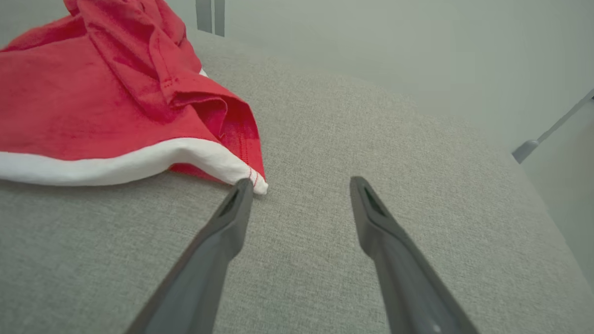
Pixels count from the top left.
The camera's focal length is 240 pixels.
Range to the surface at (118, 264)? Roughly 14.0 cm.
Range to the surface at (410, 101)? Roughly 37.9 cm.
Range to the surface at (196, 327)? Roughly 5.8 cm.
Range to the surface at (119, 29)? Roughly 18.2 cm.
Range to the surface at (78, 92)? Roughly 16.3 cm.
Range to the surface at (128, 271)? Roughly 13.9 cm.
